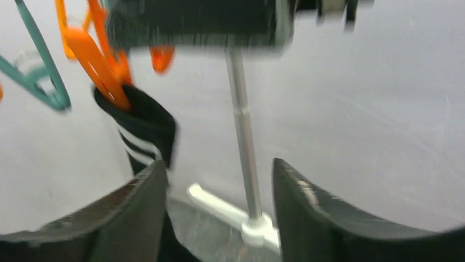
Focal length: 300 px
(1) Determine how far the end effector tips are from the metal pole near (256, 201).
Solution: 37.4 cm
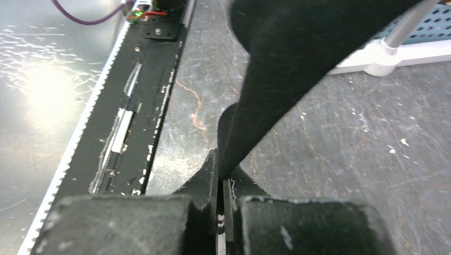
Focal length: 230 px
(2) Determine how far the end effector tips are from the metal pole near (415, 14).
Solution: 33.7 cm
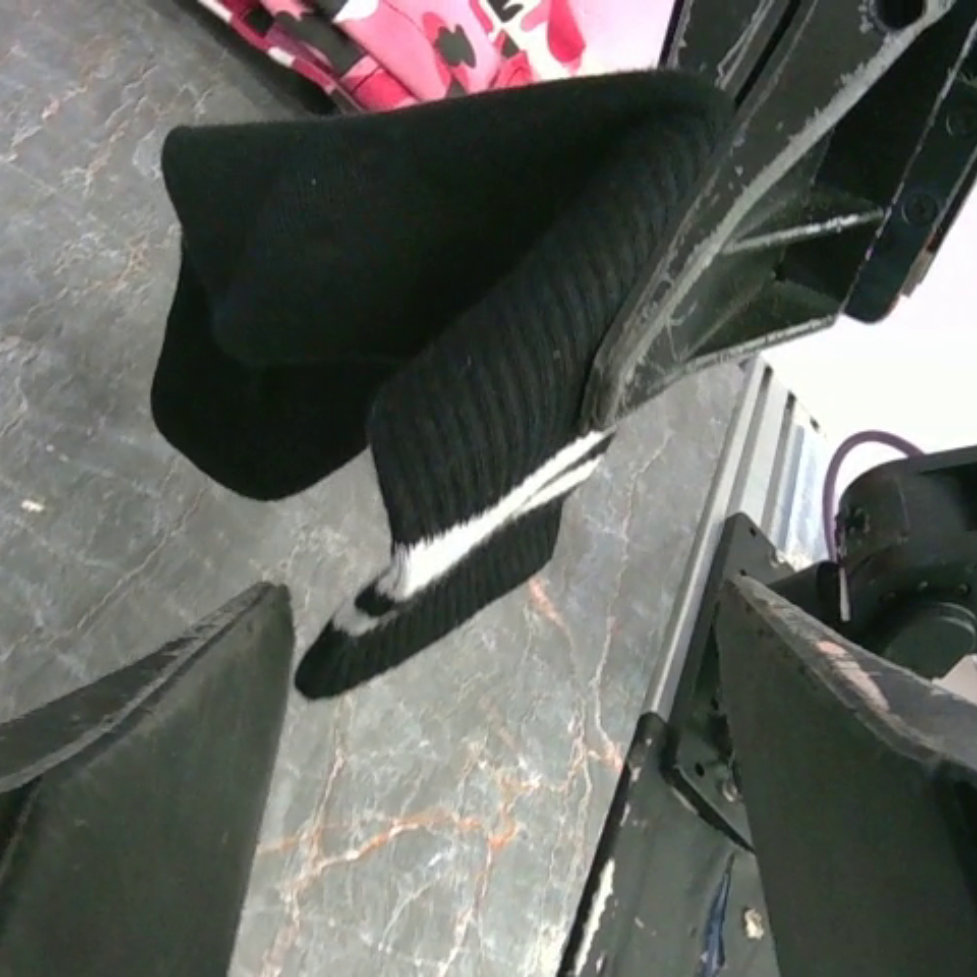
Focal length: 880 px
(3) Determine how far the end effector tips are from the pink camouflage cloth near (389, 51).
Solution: 33.0 cm
